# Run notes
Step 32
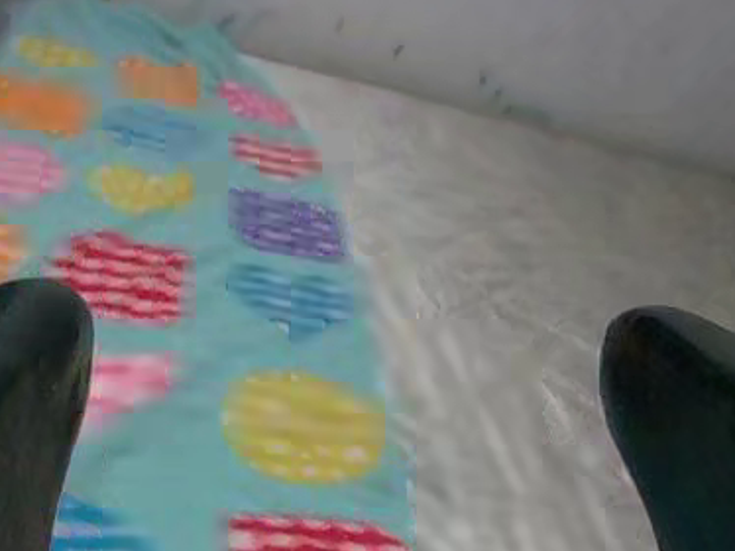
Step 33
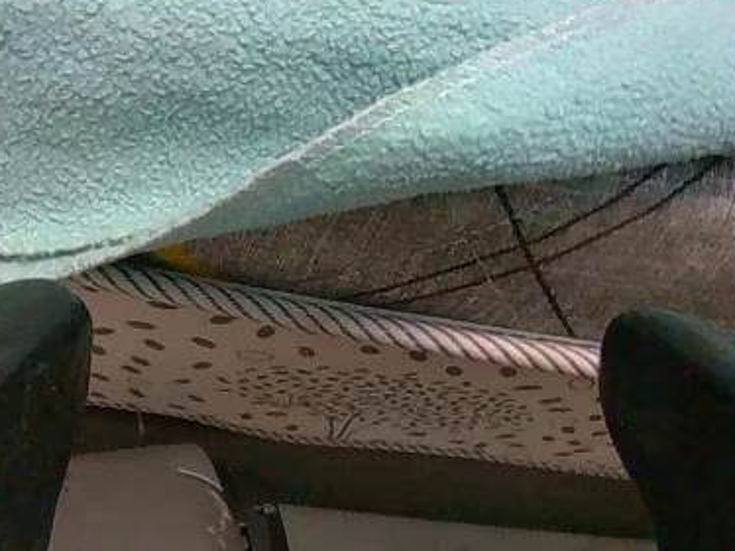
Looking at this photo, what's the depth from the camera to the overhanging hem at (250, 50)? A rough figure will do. It's roughly 0.14 m from the lens.
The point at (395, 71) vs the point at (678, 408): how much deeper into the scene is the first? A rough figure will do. 0.06 m behind.
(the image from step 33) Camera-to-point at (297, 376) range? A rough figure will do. Close to 0.23 m.
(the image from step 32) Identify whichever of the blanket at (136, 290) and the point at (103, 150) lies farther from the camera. The point at (103, 150), it's more distant.
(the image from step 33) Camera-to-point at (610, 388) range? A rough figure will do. 0.10 m.
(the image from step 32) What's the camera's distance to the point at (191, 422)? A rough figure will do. Estimated at 0.61 m.
